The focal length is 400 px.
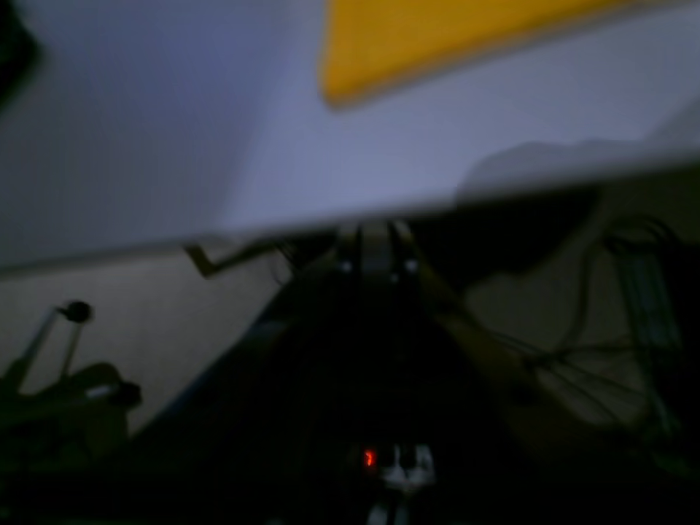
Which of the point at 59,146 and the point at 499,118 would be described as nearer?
the point at 499,118

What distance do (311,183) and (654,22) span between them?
0.159 meters

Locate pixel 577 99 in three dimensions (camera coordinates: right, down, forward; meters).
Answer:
(0.091, -0.065, 0.154)

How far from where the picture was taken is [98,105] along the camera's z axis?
1.046 feet

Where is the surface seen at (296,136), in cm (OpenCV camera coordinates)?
(-2.8, -6.8, 21.6)

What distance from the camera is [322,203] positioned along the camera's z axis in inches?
7.53

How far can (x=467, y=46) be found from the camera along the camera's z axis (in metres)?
0.175

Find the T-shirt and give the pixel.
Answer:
(407, 36)

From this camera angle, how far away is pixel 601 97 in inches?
5.91

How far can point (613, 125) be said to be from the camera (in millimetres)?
144

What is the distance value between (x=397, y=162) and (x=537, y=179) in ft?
0.199

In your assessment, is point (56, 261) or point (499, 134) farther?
point (56, 261)

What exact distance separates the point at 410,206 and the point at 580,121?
2.92 inches

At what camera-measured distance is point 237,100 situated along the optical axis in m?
0.250

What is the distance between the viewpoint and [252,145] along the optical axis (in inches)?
9.00

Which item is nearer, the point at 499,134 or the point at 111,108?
the point at 499,134

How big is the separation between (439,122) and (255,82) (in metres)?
0.132

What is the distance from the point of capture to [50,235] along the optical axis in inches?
10.81
